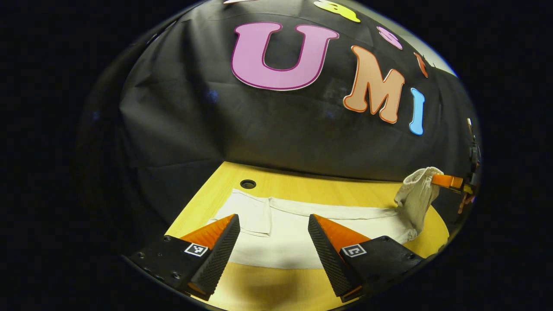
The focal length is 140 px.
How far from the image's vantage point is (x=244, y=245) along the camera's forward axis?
8.12 inches

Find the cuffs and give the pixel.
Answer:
(253,217)

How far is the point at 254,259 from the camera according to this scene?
179mm

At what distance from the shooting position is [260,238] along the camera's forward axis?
0.230 metres

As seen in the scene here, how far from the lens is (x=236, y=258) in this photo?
17.2 centimetres

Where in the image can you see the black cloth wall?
[276, 130]

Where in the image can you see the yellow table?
(328, 192)

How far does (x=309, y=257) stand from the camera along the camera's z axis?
0.191m

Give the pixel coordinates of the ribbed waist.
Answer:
(432, 170)

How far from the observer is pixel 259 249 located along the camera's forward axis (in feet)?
0.668

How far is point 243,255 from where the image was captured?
0.185 metres

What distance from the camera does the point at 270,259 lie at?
185 mm
